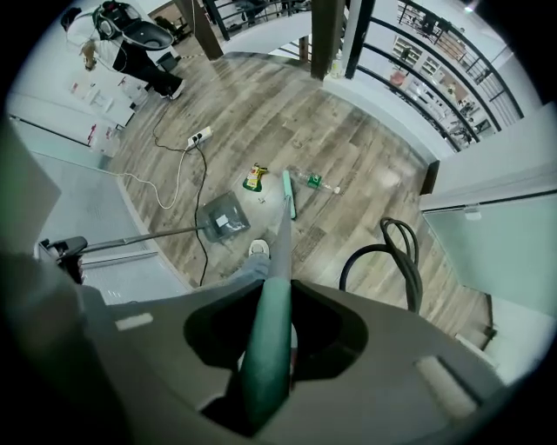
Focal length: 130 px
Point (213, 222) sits 77.1cm from the camera.
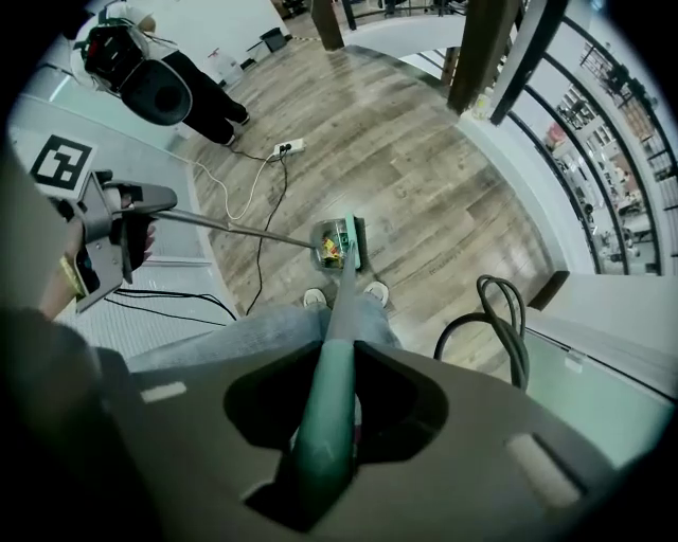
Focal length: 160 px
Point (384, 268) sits 72.9cm from the camera.
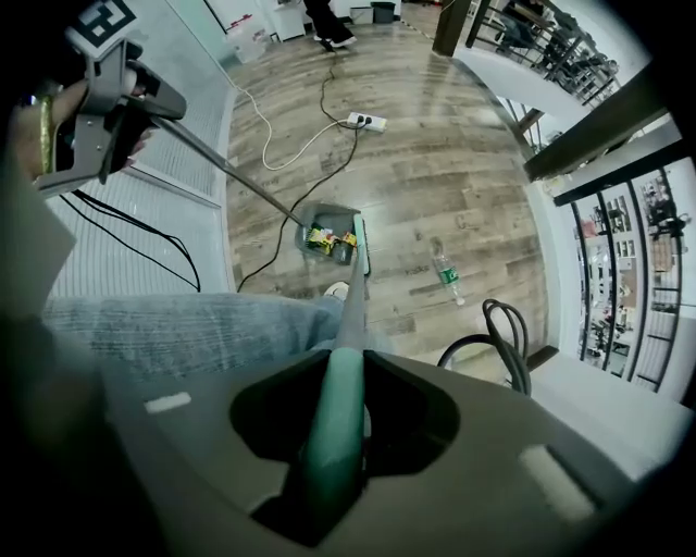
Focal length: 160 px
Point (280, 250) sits 77.6cm from the camera.
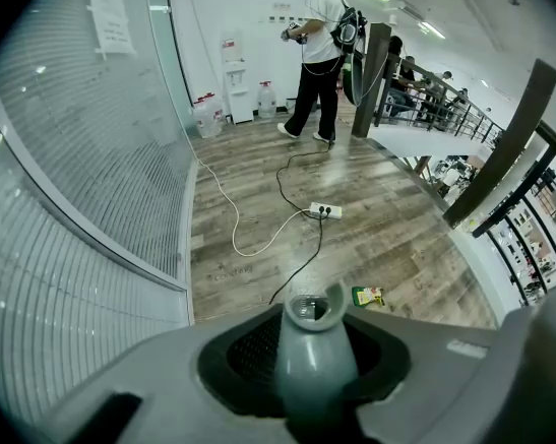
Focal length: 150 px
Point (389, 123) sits 179.7cm from the camera.
